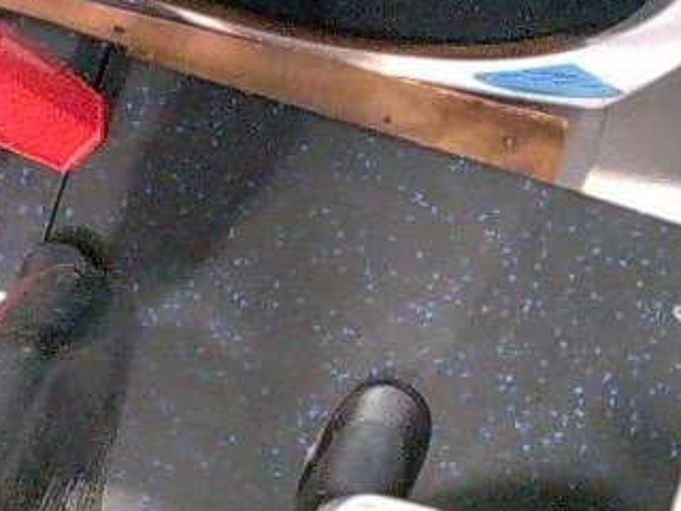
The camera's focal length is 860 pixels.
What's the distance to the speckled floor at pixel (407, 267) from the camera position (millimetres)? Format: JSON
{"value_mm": 624}
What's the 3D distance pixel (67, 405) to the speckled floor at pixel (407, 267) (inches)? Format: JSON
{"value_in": 21.9}
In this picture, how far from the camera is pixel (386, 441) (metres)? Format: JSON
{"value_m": 0.573}
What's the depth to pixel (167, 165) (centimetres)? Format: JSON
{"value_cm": 63.0}
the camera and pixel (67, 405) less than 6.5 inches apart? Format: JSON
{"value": true}
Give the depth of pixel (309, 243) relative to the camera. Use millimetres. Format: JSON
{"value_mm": 627}
